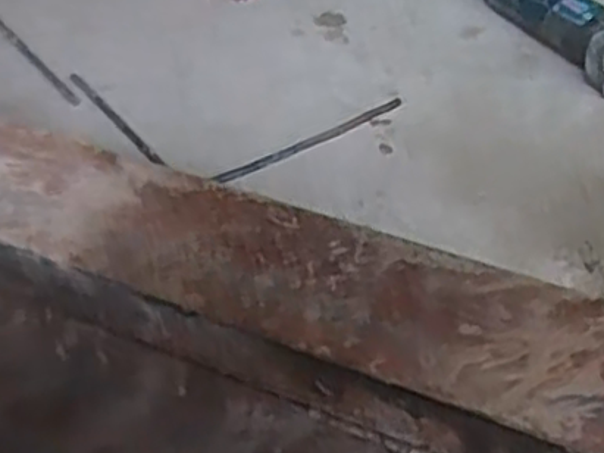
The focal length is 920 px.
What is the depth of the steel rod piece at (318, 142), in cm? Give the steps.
Edge pixels: (216, 182), (402, 101)
True span ≈ 19.3 cm
Span in the image = √((402 - 216)² + (182 - 101)²) = 203 px
Distance from the camera = focal length · true span / span in the image = 920 · 19.3 / 203 = 87.5 cm
